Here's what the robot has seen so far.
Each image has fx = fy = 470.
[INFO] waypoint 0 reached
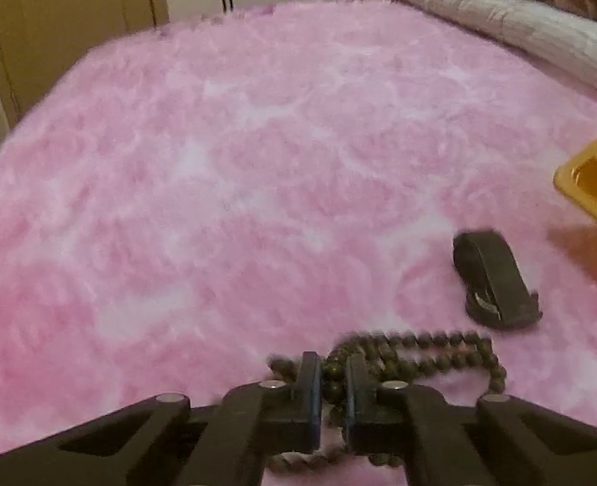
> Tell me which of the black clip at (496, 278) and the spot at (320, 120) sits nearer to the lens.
the black clip at (496, 278)
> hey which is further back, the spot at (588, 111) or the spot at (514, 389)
the spot at (588, 111)
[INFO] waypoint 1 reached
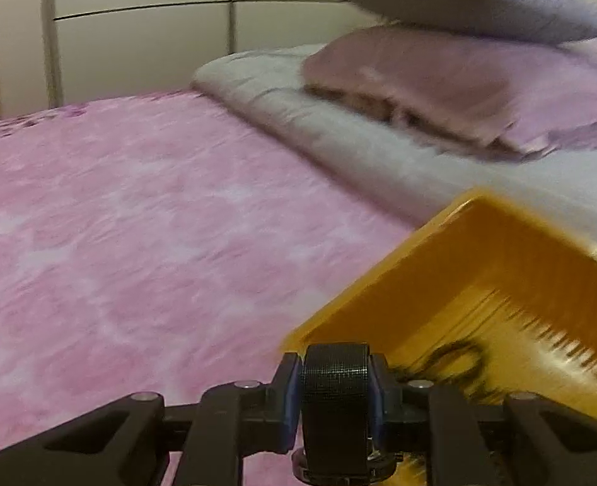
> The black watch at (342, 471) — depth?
0.120 m
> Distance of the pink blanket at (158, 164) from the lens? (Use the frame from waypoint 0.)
0.453 m
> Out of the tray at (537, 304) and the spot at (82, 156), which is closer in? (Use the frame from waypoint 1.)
the tray at (537, 304)
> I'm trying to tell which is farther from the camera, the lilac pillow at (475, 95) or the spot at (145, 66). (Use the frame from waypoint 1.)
the spot at (145, 66)
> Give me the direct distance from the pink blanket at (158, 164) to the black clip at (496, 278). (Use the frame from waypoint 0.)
0.340 m
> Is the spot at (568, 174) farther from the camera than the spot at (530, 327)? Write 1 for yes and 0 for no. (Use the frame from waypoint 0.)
1
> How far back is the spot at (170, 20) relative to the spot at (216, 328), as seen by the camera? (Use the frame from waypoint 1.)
1.590 m
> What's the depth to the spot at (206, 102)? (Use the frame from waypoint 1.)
1.159 m
